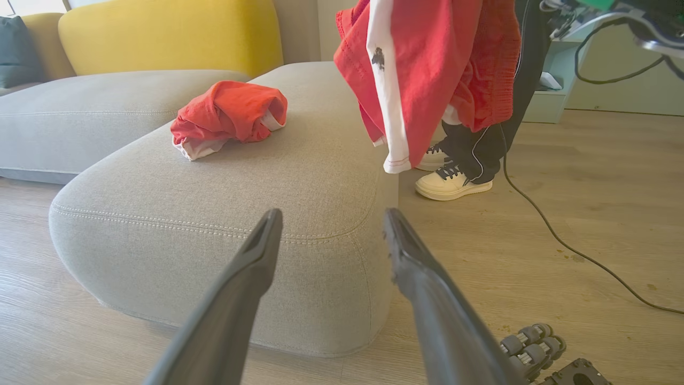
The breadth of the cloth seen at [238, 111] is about 3.3 in.
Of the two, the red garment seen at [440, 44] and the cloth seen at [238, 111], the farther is the cloth.
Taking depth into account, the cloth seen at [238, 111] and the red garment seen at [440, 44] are 11.2 in apart.
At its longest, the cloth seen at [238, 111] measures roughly 6.9 in.
